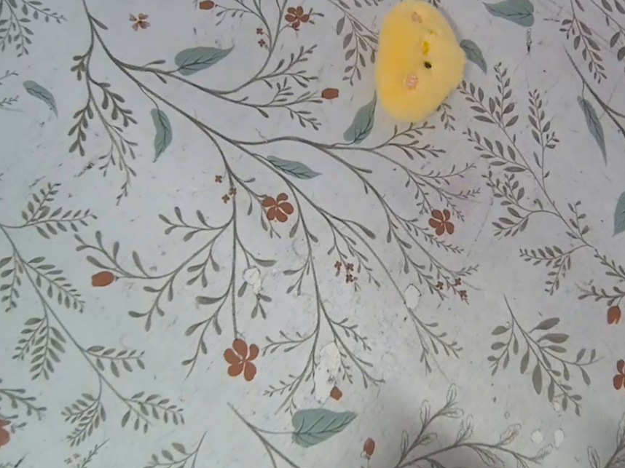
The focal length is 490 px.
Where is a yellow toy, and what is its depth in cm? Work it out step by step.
Pixel: (422, 58)
Endpoints: (379, 98), (447, 21)
Size in pixels = √((447 - 379)² + (98 - 21)²) = 103 px
Physical size ≈ 5.3 cm
Distance = focal length × physical size / size in pixels = 490 × 5.3 / 103 = 25.2 cm
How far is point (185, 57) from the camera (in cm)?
26.8
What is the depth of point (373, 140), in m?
0.271
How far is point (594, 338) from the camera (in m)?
0.265
